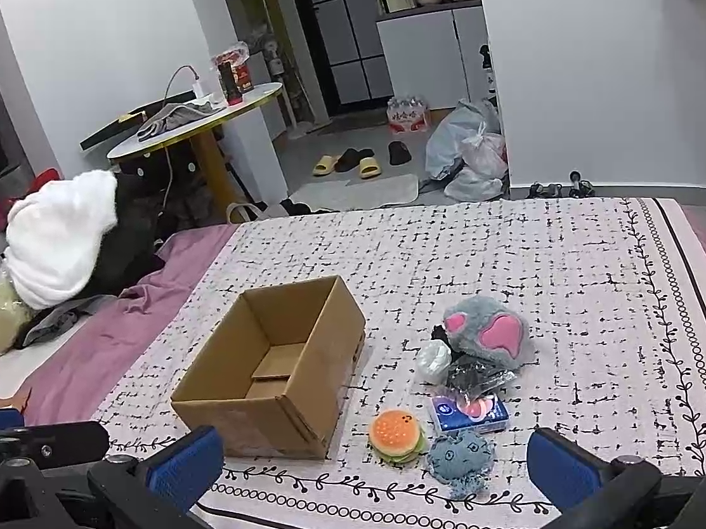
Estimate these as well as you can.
**Would nudging the camera leftward bring the blue tissue pack closer to the middle of the view?**
No

**Starting at the middle of the photo, does the path to the blue tissue pack head away from or towards the right border?**
Towards

